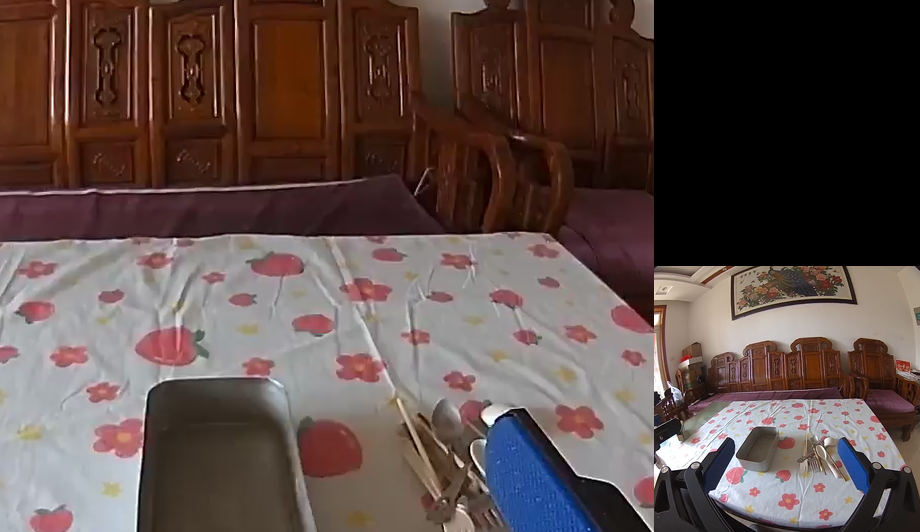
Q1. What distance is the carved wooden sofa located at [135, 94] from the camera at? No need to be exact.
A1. 1.5 meters.

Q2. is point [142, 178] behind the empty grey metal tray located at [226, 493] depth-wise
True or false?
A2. True.

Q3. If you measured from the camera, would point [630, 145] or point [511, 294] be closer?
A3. Point [511, 294].

